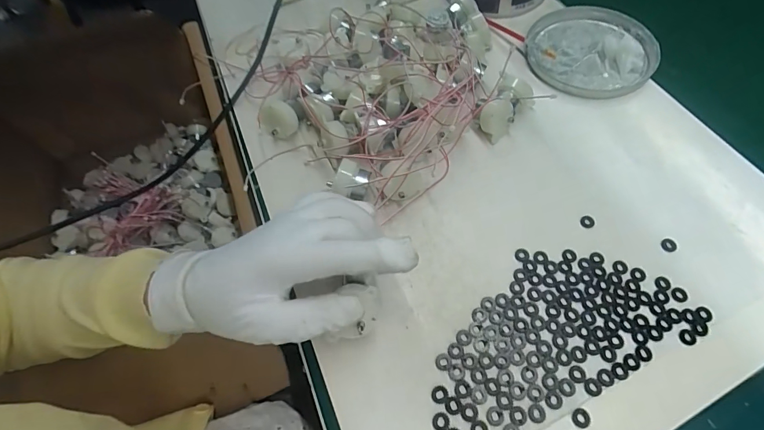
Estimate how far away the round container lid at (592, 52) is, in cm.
41.8
